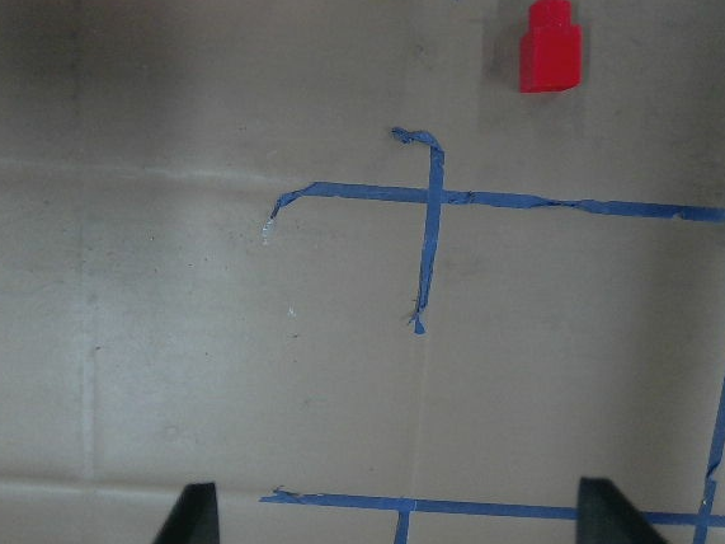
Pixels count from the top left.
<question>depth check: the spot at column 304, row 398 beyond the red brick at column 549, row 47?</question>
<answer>yes</answer>
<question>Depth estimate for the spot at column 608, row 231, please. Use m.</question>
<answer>It's roughly 0.436 meters from the lens.</answer>
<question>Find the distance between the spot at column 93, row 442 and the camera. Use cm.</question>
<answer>Estimated at 45.4 centimeters.</answer>
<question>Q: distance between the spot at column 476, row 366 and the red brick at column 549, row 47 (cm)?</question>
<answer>My estimate is 22.9 centimeters.</answer>
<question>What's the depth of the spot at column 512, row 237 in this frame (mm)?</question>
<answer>Somewhere near 435 millimeters.</answer>
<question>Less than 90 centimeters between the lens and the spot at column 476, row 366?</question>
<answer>yes</answer>
